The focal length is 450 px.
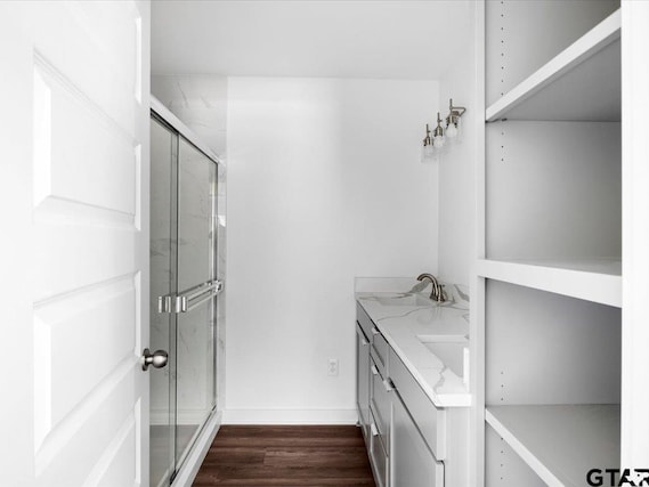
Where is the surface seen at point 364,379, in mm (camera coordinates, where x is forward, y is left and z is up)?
(2730, -243, -828)

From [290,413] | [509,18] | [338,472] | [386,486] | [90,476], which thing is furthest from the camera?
[290,413]

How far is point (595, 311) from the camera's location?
1103 mm

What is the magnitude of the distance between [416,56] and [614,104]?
6.60 feet

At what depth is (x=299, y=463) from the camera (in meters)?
2.56

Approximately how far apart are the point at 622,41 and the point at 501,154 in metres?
0.56

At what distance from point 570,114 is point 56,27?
1.07 m

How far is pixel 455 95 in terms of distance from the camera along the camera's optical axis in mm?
2879

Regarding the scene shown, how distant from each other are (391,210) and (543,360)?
217 cm

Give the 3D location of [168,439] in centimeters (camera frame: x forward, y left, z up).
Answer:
(206, 72, -91)

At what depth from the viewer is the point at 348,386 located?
125 inches

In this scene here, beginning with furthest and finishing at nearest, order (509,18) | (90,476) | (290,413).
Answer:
1. (290,413)
2. (509,18)
3. (90,476)

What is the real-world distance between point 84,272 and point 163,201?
3.92 ft

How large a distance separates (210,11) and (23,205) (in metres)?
2.04

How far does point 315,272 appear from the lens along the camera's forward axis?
3.19 m

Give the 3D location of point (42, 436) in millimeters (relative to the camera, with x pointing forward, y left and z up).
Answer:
(652, 415, -284)

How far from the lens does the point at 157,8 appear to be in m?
2.25

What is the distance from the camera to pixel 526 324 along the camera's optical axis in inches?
43.2

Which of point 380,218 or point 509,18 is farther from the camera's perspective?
point 380,218

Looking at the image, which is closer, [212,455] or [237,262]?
[212,455]

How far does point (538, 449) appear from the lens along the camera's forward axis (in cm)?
87

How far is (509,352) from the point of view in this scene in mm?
1095

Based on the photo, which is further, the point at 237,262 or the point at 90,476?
the point at 237,262
